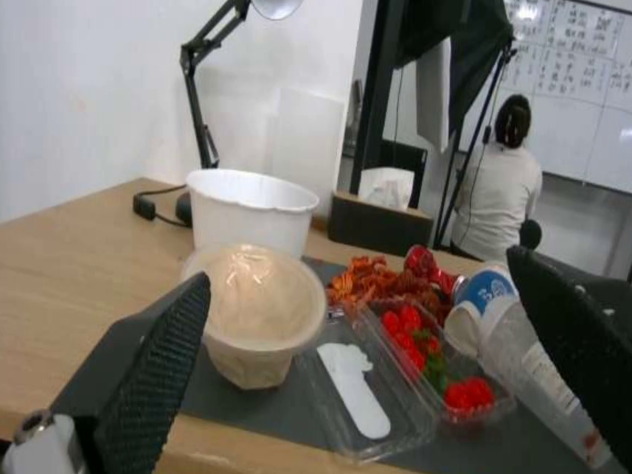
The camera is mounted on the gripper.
> The surface at x=522, y=355 is how far from the camera? Use mm.
381
> the depth at the surface at x=127, y=169? Use mm.
909
> What's the spatial distance between the surface at x=112, y=245 and the surface at x=523, y=186? Use mm.
2057
> Judging from the image, how far is the surface at x=577, y=20 from the surface at x=127, y=169? Use mm.
2791
> Looking at this photo, what's the depth of the surface at x=87, y=269? Use mm.
479
> is the surface at x=112, y=245 more distant from the lens than the surface at x=577, y=20
No
> Could you estimate how far the surface at x=217, y=200 is from the camera? Use mm.
513
